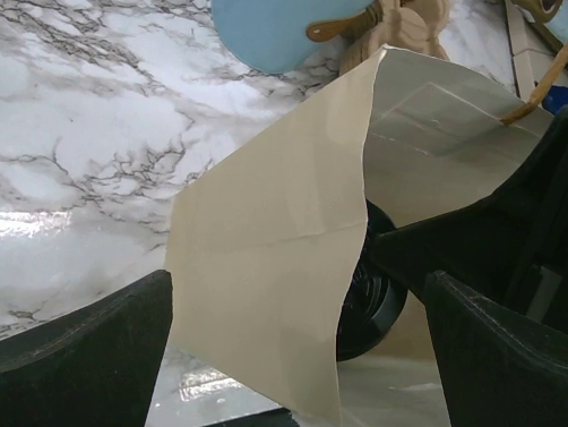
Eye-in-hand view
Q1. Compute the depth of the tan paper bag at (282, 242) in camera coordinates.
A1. 16.6 cm.

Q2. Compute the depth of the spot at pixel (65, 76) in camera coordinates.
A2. 34.7 cm.

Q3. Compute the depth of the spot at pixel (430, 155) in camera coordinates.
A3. 22.1 cm.

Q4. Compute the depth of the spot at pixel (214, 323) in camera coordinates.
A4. 21.4 cm.

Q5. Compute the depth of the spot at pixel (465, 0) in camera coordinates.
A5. 58.1 cm.

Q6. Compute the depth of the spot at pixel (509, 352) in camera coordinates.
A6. 8.0 cm.

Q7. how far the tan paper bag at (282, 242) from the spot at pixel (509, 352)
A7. 9.7 cm.

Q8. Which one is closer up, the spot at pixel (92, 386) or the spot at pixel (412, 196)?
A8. The spot at pixel (92, 386).

